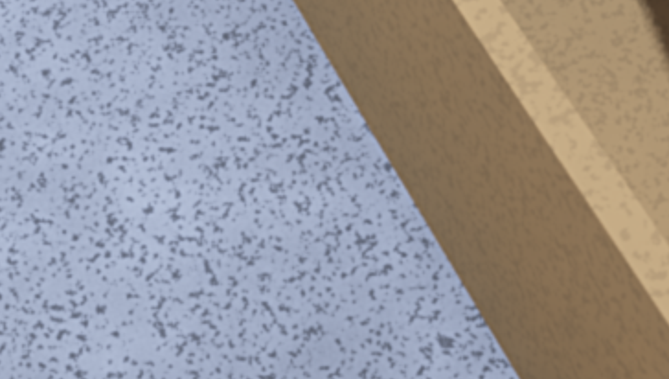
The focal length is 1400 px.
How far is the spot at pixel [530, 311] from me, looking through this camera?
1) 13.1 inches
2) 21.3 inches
1
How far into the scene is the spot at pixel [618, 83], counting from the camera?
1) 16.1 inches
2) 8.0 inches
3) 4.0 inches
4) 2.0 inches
1
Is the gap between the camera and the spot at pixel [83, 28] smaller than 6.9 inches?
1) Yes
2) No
2
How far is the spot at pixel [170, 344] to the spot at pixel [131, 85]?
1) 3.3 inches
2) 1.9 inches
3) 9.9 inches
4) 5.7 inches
1
